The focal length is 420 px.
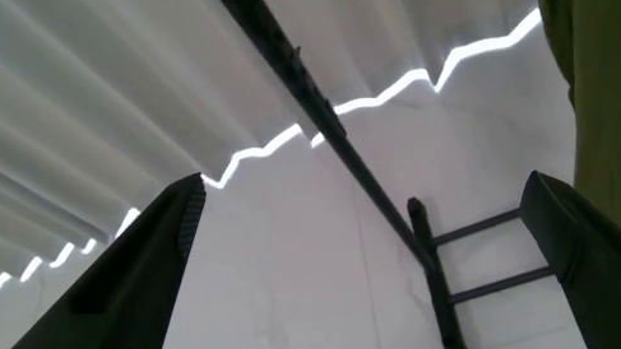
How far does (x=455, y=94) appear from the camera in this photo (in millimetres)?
1161

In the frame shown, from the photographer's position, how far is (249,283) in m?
1.123

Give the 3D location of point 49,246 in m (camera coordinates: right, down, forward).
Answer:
(-1.031, 0.287, 1.673)

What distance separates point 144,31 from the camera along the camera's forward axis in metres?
1.124

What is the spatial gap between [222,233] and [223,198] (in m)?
0.149

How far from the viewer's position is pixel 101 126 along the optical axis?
50.49 inches

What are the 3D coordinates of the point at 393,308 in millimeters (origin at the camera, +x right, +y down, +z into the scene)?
(180, 290, 874)

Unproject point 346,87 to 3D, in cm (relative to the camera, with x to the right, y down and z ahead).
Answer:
(11.4, -27.1, 130.6)

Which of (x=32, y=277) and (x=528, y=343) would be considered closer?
(x=528, y=343)

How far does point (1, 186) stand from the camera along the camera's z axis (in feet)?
4.537

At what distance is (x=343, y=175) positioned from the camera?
118.7 centimetres

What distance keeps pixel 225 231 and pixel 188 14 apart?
24.51 inches

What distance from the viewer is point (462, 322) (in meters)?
0.789

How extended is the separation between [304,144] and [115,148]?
59.3cm

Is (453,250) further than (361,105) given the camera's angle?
No

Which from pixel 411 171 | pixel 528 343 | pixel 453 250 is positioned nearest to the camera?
pixel 528 343

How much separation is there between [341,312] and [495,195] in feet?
1.438

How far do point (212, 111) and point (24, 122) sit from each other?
1.749 feet

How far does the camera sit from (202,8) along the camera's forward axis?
1096 mm

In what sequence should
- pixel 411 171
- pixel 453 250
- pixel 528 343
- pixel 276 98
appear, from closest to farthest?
pixel 528 343, pixel 453 250, pixel 411 171, pixel 276 98

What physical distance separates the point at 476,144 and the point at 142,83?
36.64 inches

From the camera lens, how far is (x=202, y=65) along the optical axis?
1.206 meters
